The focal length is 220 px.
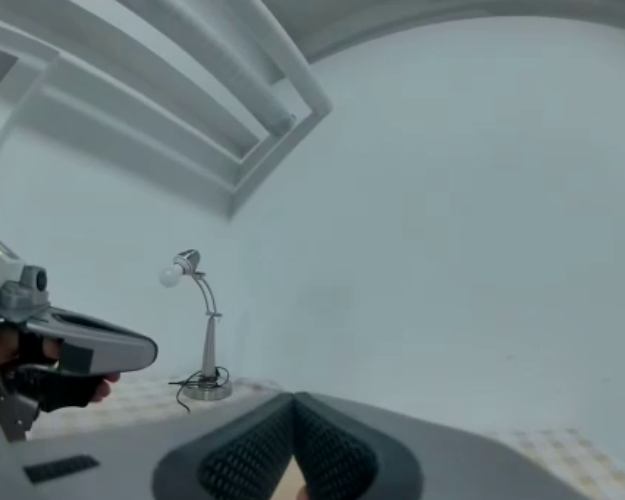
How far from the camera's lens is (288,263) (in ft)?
2.507

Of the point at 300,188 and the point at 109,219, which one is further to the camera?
the point at 300,188

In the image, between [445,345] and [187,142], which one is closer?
[445,345]

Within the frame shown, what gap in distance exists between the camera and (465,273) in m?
0.493

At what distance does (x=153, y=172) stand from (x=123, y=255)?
1.159ft

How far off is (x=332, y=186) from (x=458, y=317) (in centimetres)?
56.2

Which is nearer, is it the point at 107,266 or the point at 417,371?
the point at 417,371

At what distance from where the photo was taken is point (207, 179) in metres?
0.958

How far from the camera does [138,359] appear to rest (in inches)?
5.16

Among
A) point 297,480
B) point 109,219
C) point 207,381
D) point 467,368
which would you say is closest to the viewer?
point 297,480

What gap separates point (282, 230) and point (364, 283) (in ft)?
1.234

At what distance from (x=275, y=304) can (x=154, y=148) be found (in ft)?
2.597

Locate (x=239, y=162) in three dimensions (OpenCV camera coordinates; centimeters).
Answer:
(-38.2, -48.4, 113.5)

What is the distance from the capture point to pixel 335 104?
91.9cm

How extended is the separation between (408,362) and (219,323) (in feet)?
2.418

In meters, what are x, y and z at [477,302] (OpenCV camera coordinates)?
(0.397, 0.113, 0.458)

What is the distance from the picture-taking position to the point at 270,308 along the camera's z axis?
2.426 feet

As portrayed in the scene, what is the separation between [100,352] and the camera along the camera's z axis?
10.5 cm

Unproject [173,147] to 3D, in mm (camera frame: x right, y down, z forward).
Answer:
(-581, -463, 822)

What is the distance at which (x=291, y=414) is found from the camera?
0.283 feet

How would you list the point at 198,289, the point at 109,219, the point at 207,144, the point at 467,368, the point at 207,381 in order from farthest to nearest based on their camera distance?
the point at 207,144 > the point at 198,289 > the point at 109,219 > the point at 207,381 > the point at 467,368

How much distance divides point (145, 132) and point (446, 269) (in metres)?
1.144

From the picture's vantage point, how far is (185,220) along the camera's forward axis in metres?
0.828
